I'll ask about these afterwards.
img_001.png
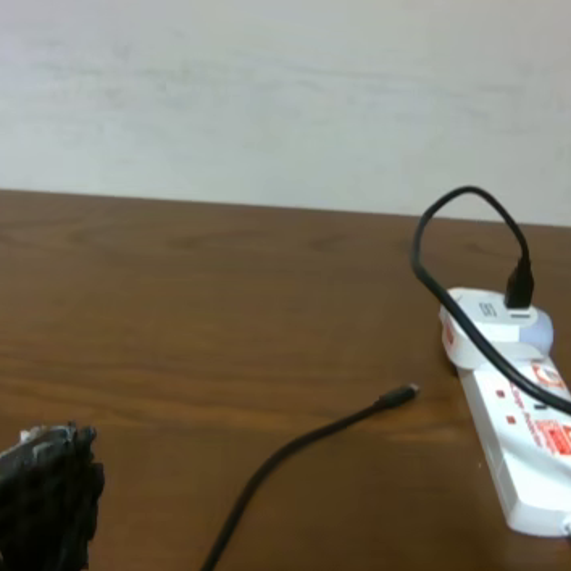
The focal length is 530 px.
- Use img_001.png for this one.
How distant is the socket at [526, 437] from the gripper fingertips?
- 23.3 cm.
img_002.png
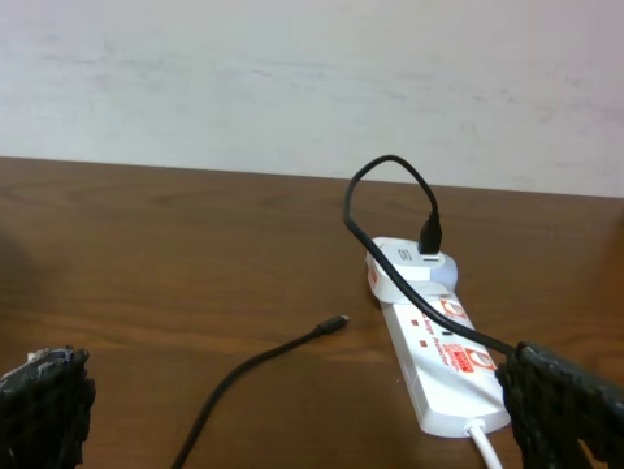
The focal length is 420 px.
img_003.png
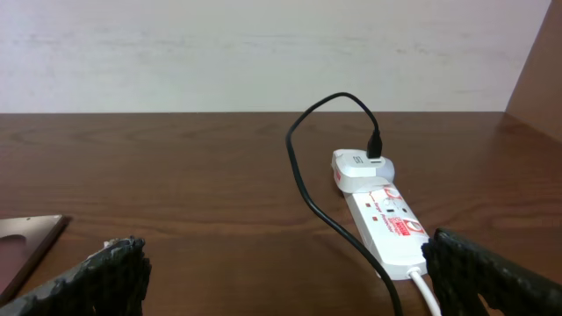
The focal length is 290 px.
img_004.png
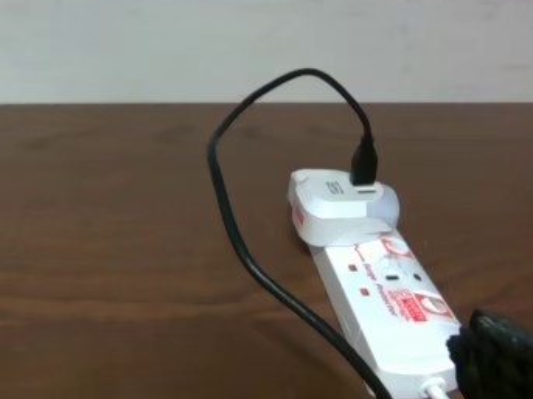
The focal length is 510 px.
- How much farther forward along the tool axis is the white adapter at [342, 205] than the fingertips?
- 23.6 cm.
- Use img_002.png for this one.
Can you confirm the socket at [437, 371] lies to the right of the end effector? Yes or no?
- Yes.
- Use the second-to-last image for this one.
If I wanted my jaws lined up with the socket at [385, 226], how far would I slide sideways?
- Right: 11.3 cm.
